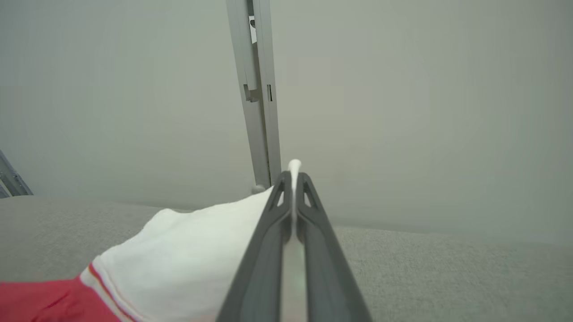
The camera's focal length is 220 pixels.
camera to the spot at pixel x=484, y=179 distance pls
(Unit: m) It's about 0.472 metres away.
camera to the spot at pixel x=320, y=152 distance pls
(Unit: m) It's about 0.513 metres away.
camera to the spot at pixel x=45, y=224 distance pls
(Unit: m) It's about 0.360 metres away.
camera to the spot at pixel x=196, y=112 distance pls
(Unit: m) It's about 0.522 metres away.
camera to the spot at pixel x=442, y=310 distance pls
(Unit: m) It's about 0.186 metres away.
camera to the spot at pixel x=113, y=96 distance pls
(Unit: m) It's about 0.524 metres away.
